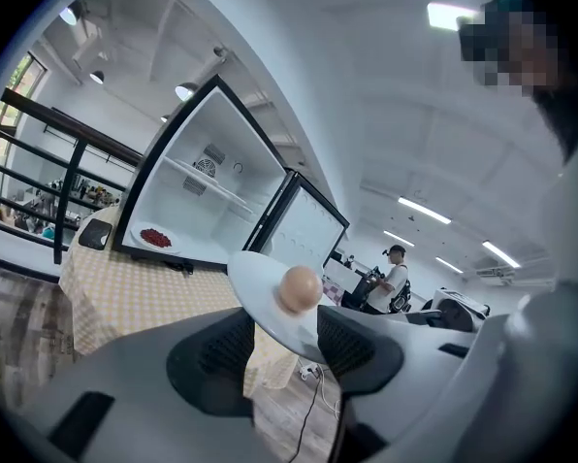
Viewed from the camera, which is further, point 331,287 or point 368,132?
point 368,132

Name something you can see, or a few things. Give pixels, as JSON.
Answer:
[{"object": "plate", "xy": [252, 276]}, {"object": "person", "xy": [394, 276]}]

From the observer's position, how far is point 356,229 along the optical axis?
5778 millimetres

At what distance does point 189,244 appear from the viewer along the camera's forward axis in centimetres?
45.1

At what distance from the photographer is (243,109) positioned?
1.005ft

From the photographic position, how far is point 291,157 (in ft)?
13.417

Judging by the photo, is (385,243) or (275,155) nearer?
(275,155)

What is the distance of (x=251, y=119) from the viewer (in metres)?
0.340

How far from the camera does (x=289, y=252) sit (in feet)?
2.033

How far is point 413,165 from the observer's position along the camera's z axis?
2.423m

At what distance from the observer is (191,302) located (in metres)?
0.296

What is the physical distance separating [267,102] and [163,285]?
4038 millimetres

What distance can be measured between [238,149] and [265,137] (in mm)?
169

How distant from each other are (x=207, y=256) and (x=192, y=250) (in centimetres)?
5.2

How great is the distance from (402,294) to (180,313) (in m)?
2.092

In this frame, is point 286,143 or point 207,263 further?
point 286,143

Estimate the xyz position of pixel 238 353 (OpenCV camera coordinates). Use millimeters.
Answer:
(-30, 72, 69)

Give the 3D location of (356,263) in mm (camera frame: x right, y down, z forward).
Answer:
(2581, 1220, 5283)
